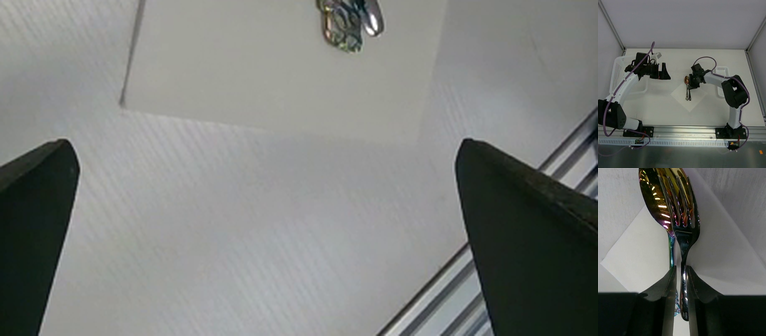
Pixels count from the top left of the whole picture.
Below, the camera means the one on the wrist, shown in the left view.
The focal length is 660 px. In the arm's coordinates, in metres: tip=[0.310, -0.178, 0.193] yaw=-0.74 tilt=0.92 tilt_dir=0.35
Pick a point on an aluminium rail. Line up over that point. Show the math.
Aluminium rail: pixel (451, 299)
Going straight down, the gripper lands at: (62, 82)
Offset right in the image ≈ 0.268 m
Offset up in the image ≈ -0.172 m
Image right, in the arm's axes = (cos(yaw), sin(yaw)) = (cos(-0.74), sin(-0.74)) = (0.738, -0.674)
Image up, in the arm's axes = (-sin(yaw), cos(yaw)) = (0.674, 0.738)
Move = offset right × image right + offset up × image up = 0.268 × (0.738, -0.674) + (-0.172) × (0.674, 0.738) = (0.082, -0.308) m
Goal = tip + move = (0.310, -0.178) + (0.082, -0.308) = (0.392, -0.486) m
Length of the move = √(0.082² + (-0.308)²) = 0.319 m
Already lined up (within 0.02 m)? 0.319 ≥ 0.02, so no
